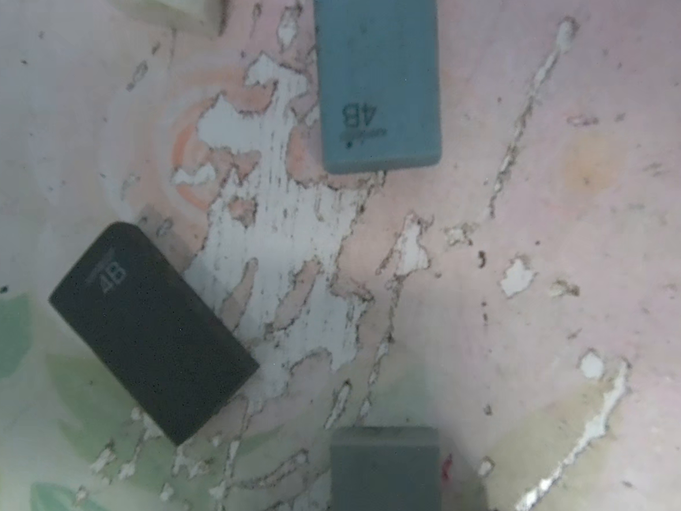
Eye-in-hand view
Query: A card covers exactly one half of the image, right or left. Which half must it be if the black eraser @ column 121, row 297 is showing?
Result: right
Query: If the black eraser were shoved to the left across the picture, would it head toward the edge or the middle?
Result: the edge
